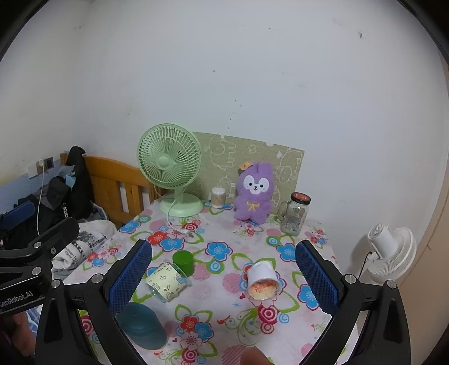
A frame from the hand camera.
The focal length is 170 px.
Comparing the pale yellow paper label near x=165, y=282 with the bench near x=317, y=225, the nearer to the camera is the pale yellow paper label.
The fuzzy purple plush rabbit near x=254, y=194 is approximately 5.4 in in width.
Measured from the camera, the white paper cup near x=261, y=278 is 12.3 in away.
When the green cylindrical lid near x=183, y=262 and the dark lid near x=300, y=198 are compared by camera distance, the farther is the dark lid.
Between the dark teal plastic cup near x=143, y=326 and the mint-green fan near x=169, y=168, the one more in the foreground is the dark teal plastic cup.
